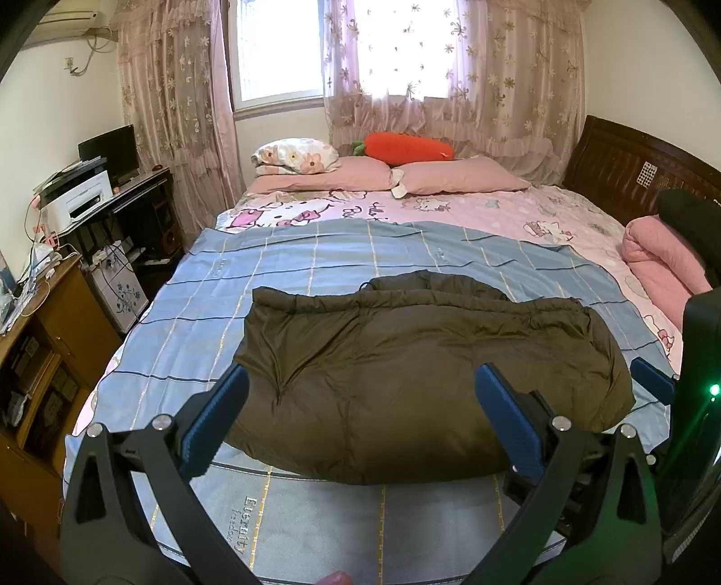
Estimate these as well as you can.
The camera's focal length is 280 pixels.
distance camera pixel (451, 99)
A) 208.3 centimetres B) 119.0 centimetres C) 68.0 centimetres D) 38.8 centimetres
B
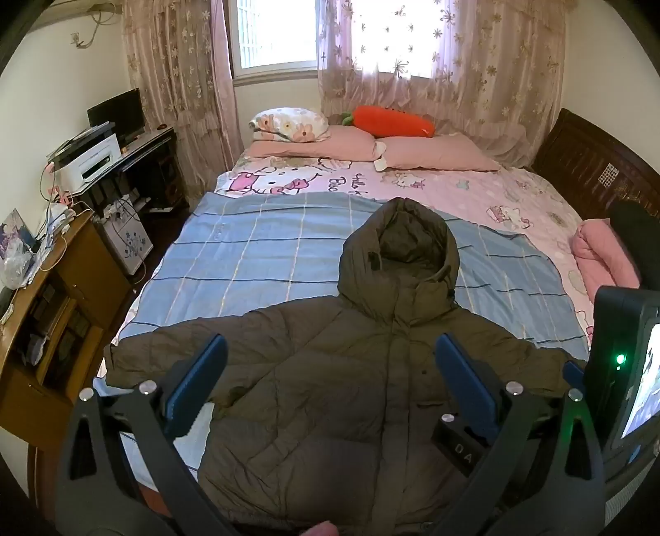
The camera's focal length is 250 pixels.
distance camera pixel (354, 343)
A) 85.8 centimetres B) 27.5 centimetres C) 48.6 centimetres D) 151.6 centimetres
C
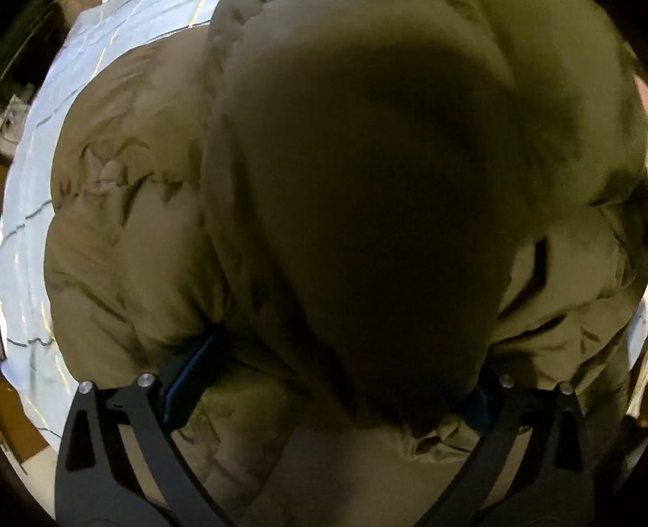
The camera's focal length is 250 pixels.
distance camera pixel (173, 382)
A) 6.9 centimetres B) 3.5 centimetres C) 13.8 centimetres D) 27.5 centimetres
A
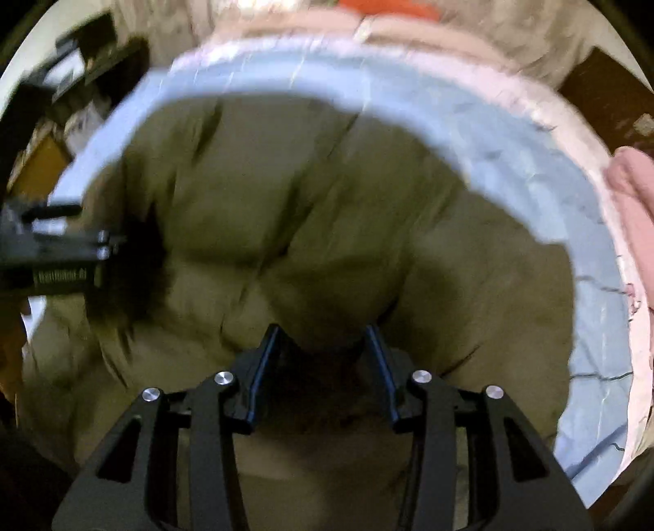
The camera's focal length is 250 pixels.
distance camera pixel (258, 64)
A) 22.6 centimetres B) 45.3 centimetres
B
